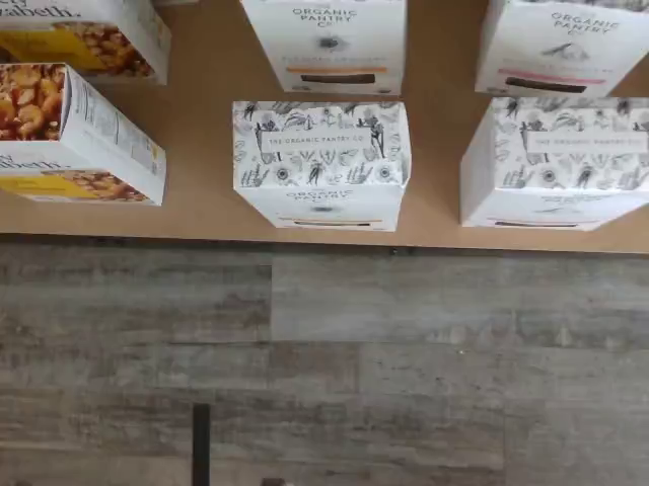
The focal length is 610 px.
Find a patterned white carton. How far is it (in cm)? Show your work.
Pixel: (326, 166)
Edges: (234, 165), (409, 167)
Size in pixels = sqrt((409 - 234)^2 + (167 - 165)^2) = 175 px
Real size: about 12.2 cm
Depth = focal length * real size / size in pixels = 610 * 12.2 / 175 = 42.5 cm
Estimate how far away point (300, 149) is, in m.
0.423
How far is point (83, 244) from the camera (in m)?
0.699
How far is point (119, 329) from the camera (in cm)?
68.2
